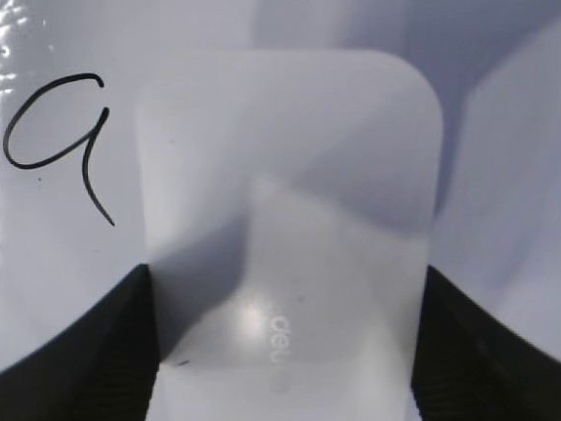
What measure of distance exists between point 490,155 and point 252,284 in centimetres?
12.0

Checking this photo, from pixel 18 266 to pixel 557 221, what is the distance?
23.4 cm

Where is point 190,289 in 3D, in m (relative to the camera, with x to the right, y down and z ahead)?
(-0.020, 0.018, 0.108)

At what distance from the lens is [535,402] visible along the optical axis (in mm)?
66

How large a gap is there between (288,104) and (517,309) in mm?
167

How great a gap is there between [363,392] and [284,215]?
0.049 meters

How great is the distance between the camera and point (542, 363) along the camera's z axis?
0.251 feet

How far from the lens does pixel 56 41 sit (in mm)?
180

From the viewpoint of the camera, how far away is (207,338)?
0.369 ft

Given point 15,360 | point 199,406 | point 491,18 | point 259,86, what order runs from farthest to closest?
1. point 15,360
2. point 491,18
3. point 199,406
4. point 259,86

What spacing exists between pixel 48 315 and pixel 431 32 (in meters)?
0.211

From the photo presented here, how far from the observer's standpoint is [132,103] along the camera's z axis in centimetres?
18.6

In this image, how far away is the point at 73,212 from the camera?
0.210 m

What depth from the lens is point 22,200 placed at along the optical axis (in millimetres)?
210

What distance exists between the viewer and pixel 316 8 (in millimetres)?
166

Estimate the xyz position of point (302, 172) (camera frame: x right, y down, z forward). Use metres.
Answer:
(0.004, -0.008, 0.096)

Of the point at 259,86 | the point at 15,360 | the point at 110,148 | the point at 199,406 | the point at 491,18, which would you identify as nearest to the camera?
the point at 259,86

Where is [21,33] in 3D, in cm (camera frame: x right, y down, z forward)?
(-9.6, -6.6, 18.0)

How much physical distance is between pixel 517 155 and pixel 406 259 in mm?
105

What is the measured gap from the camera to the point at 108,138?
0.194m

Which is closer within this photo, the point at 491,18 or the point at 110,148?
the point at 491,18

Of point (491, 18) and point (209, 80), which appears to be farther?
point (491, 18)

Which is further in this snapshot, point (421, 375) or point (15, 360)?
point (15, 360)
